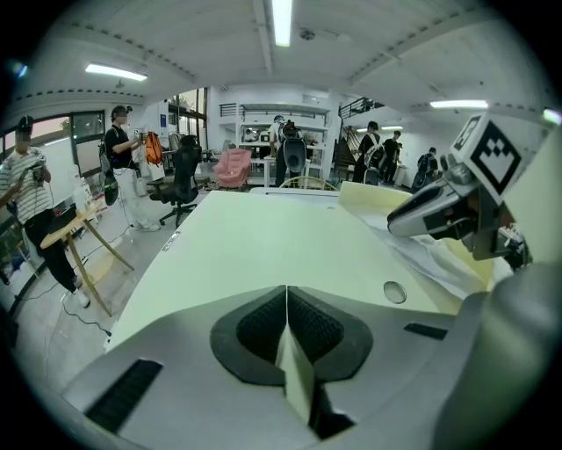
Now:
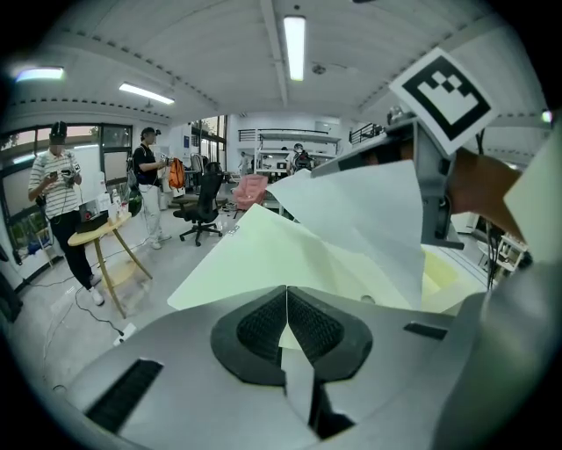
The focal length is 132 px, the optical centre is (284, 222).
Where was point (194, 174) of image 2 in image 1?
[173, 154]
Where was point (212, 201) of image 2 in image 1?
[189, 179]
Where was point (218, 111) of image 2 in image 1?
[196, 84]
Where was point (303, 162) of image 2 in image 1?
[289, 132]
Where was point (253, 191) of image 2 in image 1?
[235, 166]
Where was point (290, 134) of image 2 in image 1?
[275, 105]
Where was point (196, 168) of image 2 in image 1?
[174, 147]
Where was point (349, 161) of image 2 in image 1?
moved
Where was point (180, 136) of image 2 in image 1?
[156, 115]
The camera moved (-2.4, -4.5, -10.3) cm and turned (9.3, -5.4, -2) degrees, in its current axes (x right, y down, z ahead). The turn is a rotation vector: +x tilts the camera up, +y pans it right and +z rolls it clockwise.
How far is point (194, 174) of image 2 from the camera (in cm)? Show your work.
Match in image 1: (173, 154)
Lens distortion: too large to triangulate
Depth ~ 436.6 cm
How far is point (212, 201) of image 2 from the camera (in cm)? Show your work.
Match in image 1: (189, 179)
Lens distortion: too large to triangulate
Depth ~ 165.1 cm
